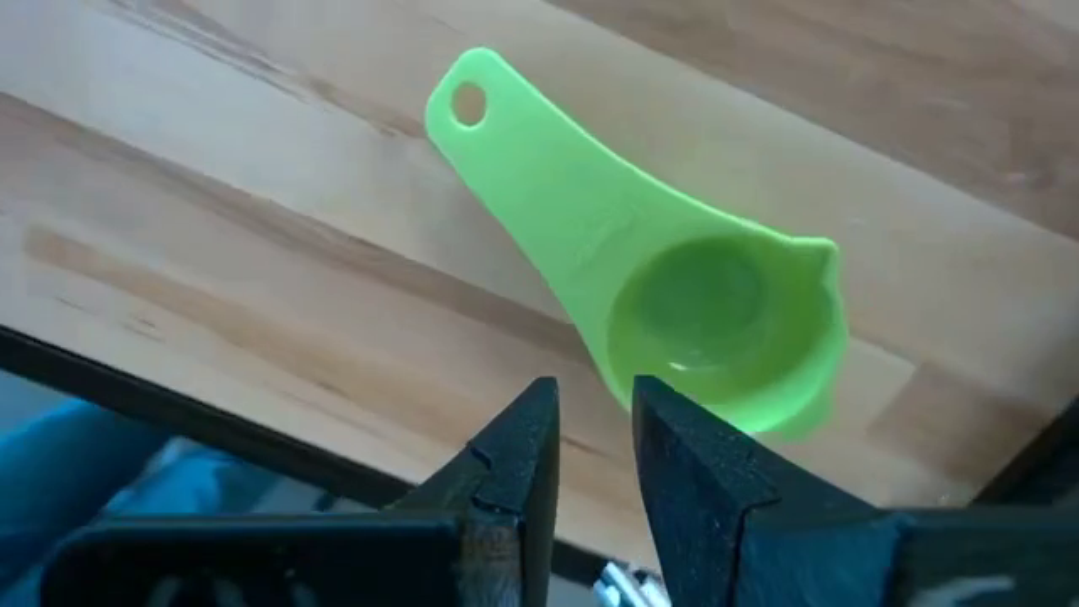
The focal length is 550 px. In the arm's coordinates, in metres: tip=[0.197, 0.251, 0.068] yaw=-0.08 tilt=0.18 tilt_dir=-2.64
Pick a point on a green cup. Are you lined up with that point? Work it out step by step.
Green cup: at (675, 287)
Spot straight below the gripper: (614, 302)
Gap right in the picture ~ 0.017 m
Gap up in the picture ~ 0.002 m
Picture right, in the arm's axes = (cos(yaw), sin(yaw)) = (cos(-0.08), sin(-0.08)) = (0.997, -0.080)
Picture up, in the arm's axes = (-sin(yaw), cos(yaw)) = (0.080, 0.997)
Move = gap right * picture right + gap up * picture up = 0.017 * (0.997, -0.080) + 0.002 * (0.080, 0.997) = (0.017, 0.001) m
Target = tip + move = (0.197, 0.251) + (0.017, 0.001) = (0.214, 0.252) m
Length of the move = sqrt(0.017**2 + 0.001**2) = 0.017 m
Lined up (within 0.02 m)? 0.017 < 0.02, so yes
